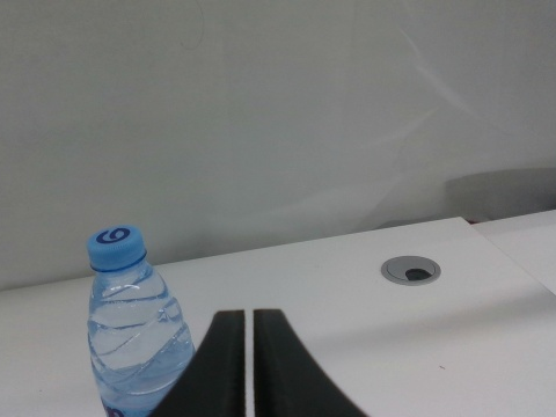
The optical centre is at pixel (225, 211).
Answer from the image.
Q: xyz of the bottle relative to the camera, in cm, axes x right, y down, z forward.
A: -4.6, 7.5, 28.9
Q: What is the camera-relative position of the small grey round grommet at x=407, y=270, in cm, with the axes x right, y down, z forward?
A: 18.4, 6.0, 53.2
